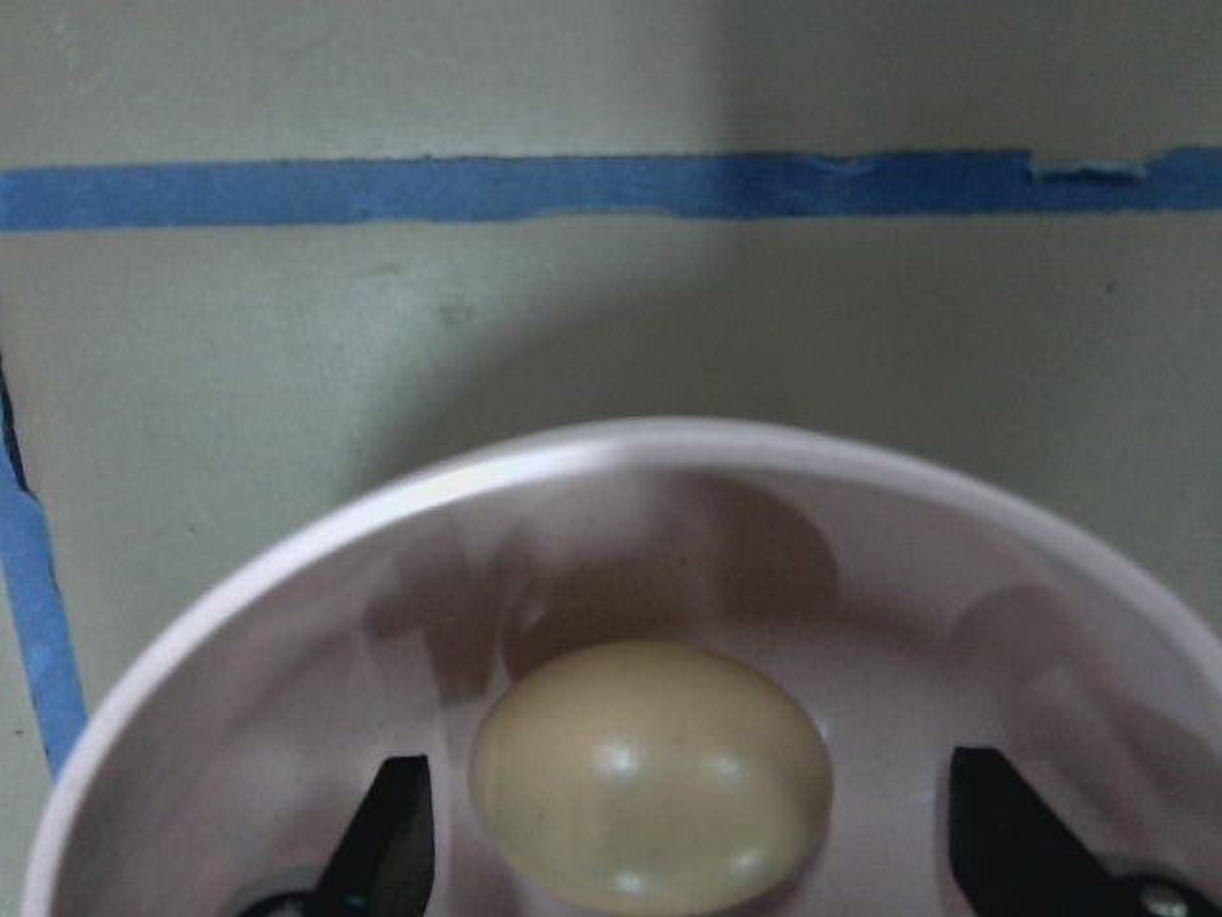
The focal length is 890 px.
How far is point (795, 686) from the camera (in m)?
0.162
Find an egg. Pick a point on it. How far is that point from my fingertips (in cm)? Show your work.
Where the fingertips would meet: at (684, 779), depth ~ 16.0 cm
Egg: at (652, 778), depth ~ 13.0 cm
Forward = object depth - fingertip depth = 13.0 - 16.0 = -3.0 cm
Right of the fingertips ~ -0.7 cm
Down from the fingertips ~ -1.1 cm
Total distance = sqrt(forward**2 + right**2 + down**2) = sqrt((-3.0)**2 + (-0.7)**2 + (-1.1)**2) = 3.3 cm
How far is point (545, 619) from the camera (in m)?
0.157
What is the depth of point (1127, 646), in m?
0.135
